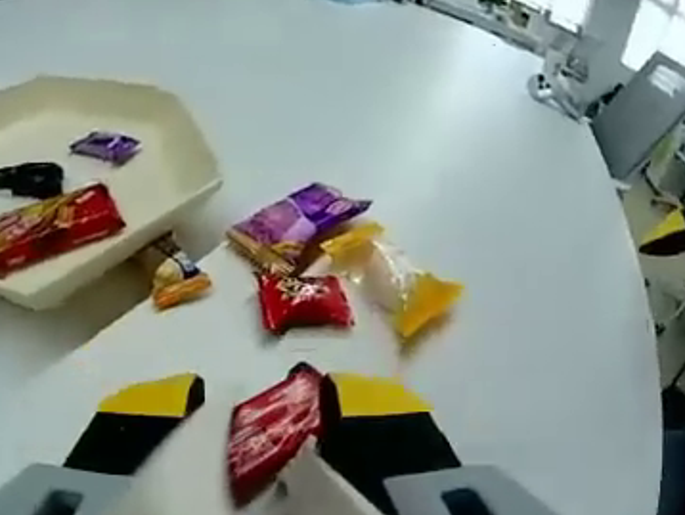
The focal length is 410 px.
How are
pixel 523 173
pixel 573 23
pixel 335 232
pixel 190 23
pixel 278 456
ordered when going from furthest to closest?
pixel 573 23
pixel 190 23
pixel 523 173
pixel 335 232
pixel 278 456

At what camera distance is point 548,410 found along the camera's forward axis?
0.592 feet

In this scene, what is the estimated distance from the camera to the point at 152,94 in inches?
9.35

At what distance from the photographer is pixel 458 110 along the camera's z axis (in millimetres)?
467

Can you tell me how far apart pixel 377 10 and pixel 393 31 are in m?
0.315

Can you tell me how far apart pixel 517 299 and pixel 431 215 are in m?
0.084

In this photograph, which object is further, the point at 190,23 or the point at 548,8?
the point at 548,8

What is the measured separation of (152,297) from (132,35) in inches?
17.07

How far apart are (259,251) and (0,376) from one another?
13.2 centimetres

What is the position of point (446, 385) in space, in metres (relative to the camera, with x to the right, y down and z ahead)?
(0.050, 0.060, 0.179)

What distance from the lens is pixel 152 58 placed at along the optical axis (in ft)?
1.199

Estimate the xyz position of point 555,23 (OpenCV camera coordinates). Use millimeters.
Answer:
(2918, -2750, 4022)

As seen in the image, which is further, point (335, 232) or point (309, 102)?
point (309, 102)

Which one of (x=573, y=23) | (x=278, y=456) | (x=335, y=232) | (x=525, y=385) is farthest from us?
(x=573, y=23)

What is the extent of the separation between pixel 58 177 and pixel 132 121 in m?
0.082

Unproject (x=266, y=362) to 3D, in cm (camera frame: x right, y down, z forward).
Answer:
(-3.0, 4.4, 16.3)

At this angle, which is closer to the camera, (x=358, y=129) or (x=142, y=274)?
(x=142, y=274)

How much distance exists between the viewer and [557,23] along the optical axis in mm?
4003

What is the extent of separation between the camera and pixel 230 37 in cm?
47.8

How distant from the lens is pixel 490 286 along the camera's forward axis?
0.238m

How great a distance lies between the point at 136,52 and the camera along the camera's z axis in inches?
14.63

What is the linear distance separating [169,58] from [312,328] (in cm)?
35.8

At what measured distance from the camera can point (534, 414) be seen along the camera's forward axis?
0.581 feet
